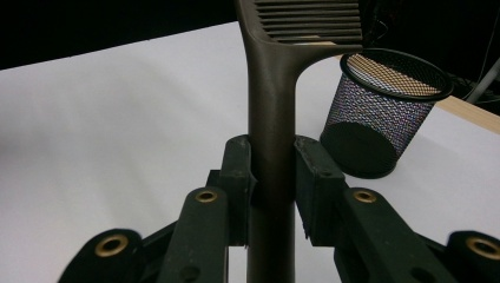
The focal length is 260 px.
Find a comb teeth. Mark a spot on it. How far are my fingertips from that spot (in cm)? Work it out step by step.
Where the fingertips would meet: at (269, 156), depth ≈ 11.2 cm
Comb teeth: at (298, 21), depth ≈ 8.7 cm
Ahead = object depth - fingertip depth = 8.7 - 11.2 = -2.5 cm
Right of the fingertips ≈ 0.8 cm
Down from the fingertips ≈ -4.7 cm
Straight-line distance = sqrt(ahead^2 + right^2 + down^2) = sqrt((-2.5)^2 + 0.8^2 + (-4.7)^2) = 5.4 cm
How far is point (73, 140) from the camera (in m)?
0.271
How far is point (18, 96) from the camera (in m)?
0.320
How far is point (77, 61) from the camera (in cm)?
38.8
